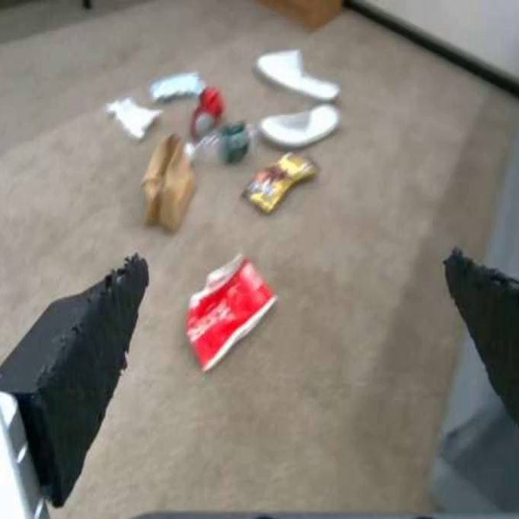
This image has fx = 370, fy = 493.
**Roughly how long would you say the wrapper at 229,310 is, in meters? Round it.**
0.16 meters

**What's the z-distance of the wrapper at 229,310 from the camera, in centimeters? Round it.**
60 centimeters

